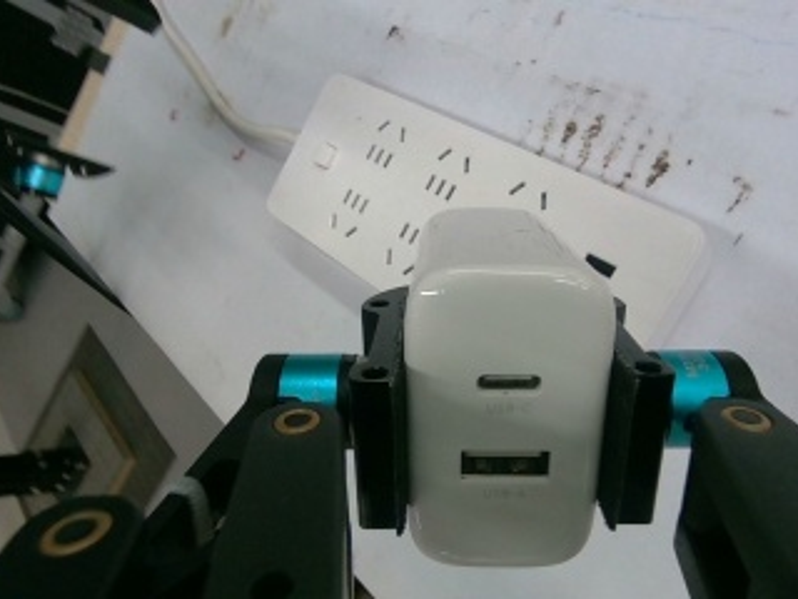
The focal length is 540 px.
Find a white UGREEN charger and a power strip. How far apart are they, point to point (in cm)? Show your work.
White UGREEN charger: at (509, 305), depth ≈ 7.9 cm
Power strip: at (390, 163), depth ≈ 26.5 cm
Offset in the image plane ≈ 7.4 cm
Depth offset = 26.5 - 7.9 = 18.6 cm
Straight-line distance = √(offset in the image plane² + depth offset²) = √(7.4² + 18.6²) = 20.0 cm
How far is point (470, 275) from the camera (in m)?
0.078
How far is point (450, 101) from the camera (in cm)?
28.8
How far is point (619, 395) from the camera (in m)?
0.082
